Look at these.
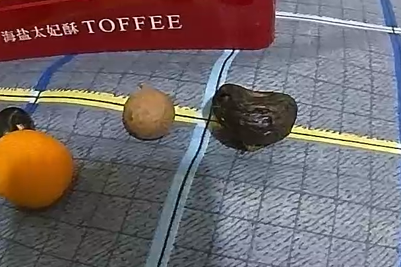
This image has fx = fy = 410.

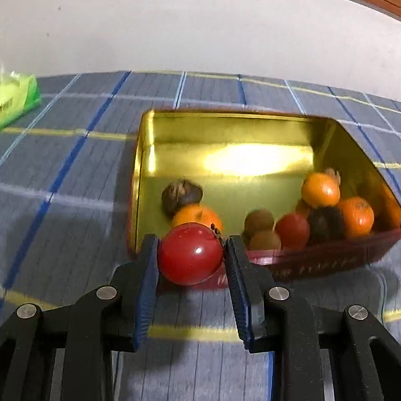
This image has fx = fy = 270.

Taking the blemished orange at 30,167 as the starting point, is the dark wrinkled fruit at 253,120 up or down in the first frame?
Up.
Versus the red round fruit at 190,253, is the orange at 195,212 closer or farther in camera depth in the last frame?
Farther.
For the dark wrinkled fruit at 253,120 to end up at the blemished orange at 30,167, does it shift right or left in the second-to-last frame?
Left.
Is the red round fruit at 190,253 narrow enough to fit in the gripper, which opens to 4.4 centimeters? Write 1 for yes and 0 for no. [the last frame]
1
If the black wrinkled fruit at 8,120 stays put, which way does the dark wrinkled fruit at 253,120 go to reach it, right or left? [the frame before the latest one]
Left.
